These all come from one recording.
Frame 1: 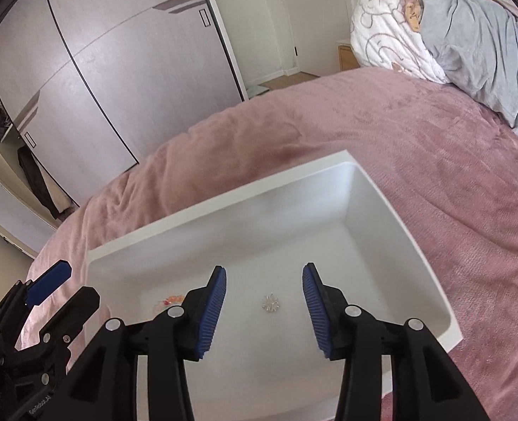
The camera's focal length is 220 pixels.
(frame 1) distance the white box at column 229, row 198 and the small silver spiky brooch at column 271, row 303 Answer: Looks like 120 millimeters.
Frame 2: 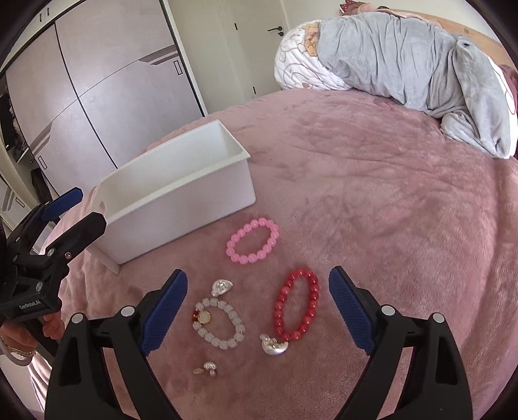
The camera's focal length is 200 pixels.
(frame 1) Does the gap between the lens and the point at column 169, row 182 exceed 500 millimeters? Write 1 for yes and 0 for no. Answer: 0
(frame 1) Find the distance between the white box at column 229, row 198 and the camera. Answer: It's 180 millimeters away.
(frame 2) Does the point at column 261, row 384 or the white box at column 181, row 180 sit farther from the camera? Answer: Farther: the white box at column 181, row 180
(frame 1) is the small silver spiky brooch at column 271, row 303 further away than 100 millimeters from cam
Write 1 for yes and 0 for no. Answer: 1
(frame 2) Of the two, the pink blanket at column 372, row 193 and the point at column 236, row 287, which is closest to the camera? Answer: The point at column 236, row 287 is closest.
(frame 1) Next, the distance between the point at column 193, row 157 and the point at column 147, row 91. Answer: Straight line: 1216 millimeters.
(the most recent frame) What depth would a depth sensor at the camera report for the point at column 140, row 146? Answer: It's 1424 millimeters away.
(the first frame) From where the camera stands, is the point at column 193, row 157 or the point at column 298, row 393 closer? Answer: Closer: the point at column 298, row 393
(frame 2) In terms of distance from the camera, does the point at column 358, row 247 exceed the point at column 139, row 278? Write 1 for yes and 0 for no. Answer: 0
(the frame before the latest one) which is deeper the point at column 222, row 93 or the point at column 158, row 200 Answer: The more distant is the point at column 222, row 93.
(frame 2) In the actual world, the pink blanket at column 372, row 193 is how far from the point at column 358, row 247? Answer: Straight line: 108 millimeters.
